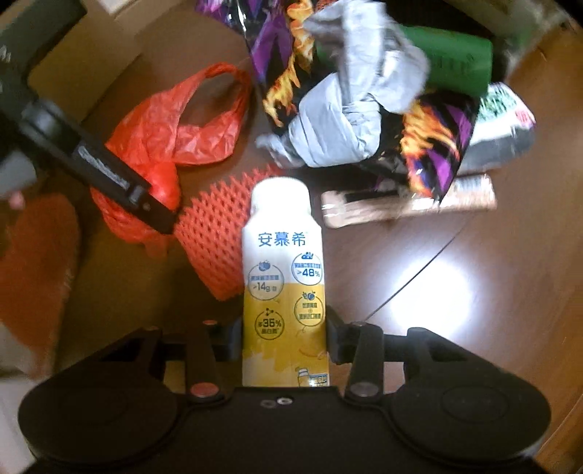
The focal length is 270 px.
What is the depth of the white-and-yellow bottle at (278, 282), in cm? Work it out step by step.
Physical span: about 3.8 cm
Edges: (244, 282), (324, 282)
Span in pixels = 324 - 244 = 80 px
Depth = focal length * physical span / span in pixels = 270 * 3.8 / 80 = 12.8 cm
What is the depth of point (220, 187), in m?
0.229
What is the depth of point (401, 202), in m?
0.203
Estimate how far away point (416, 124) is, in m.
0.154
